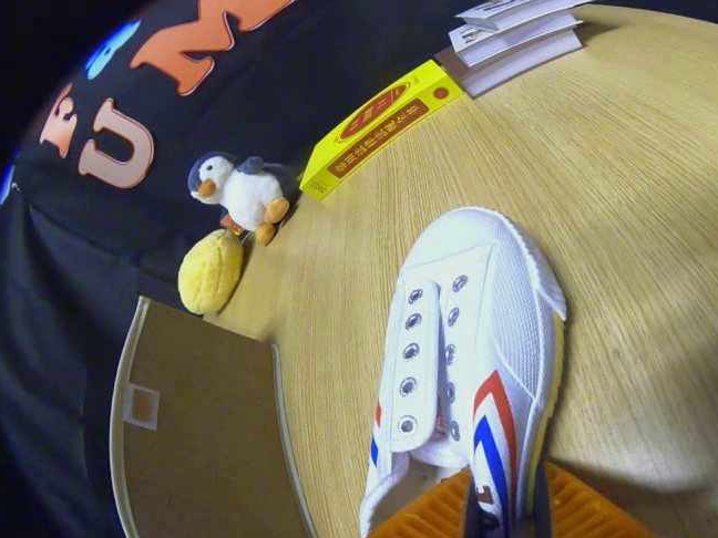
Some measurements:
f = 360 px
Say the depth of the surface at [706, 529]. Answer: 49 mm.
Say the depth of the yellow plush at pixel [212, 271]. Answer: 654 mm.
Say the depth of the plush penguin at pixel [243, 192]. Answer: 606 mm.
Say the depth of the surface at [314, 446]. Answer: 258 mm.
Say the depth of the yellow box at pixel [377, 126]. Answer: 441 mm.
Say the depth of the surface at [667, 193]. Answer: 134 mm.
